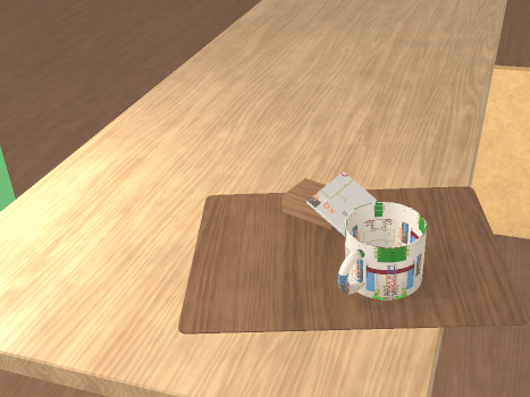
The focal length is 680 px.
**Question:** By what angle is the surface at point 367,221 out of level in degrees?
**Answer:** 89

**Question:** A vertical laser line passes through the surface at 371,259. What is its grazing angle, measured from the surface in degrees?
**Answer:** 1

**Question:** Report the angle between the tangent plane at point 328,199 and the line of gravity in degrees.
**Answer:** 61

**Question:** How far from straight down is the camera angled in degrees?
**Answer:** 58

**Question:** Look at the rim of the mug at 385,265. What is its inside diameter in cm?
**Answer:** 8.4

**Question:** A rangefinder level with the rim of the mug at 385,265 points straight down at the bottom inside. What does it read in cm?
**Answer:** 6.2

